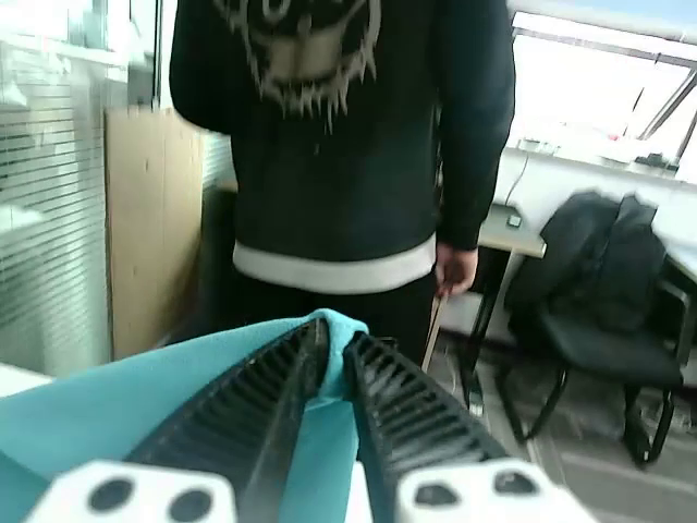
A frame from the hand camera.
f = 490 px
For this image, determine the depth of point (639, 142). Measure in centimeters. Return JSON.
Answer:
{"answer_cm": 232}
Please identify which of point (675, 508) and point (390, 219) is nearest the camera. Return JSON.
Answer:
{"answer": "point (390, 219)"}
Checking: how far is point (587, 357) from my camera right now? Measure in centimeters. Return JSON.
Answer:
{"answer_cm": 186}
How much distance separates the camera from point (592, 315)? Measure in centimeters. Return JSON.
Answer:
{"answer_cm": 223}
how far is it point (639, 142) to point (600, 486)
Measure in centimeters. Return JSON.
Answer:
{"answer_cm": 155}
